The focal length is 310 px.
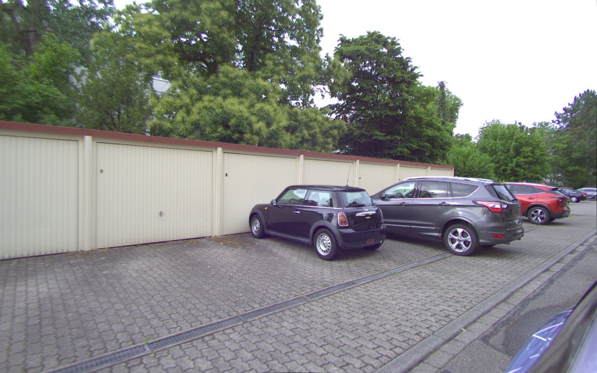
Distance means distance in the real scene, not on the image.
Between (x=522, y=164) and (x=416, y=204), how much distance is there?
43.5 metres

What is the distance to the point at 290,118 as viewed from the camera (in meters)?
14.1

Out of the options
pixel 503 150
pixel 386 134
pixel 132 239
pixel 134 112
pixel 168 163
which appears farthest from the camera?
pixel 503 150

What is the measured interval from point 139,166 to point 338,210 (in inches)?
177

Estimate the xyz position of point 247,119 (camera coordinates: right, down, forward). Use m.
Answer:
(-1.72, -2.22, 11.24)

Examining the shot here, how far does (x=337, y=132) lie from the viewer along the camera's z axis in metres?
16.5

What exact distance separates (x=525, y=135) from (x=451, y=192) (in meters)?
43.1

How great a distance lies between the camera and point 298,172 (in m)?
9.94

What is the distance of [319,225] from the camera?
21.0 ft

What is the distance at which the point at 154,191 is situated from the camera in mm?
7123

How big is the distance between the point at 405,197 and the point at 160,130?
28.1ft

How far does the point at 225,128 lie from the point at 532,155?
44269 mm

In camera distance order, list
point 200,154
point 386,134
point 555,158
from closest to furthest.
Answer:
point 200,154
point 386,134
point 555,158

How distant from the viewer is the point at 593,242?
8.13 m

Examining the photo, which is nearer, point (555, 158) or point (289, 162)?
point (289, 162)

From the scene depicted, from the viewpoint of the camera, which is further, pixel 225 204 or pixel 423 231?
pixel 225 204

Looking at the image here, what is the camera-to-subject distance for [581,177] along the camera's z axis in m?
46.4

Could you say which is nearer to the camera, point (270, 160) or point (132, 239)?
point (132, 239)

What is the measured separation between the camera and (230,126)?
10924mm

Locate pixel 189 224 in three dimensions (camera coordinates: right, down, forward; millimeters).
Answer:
(-2595, 985, 7638)

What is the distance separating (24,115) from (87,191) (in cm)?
636

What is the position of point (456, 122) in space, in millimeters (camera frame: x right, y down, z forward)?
(36760, -13122, 70053)

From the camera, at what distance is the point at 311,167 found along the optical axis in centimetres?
1031
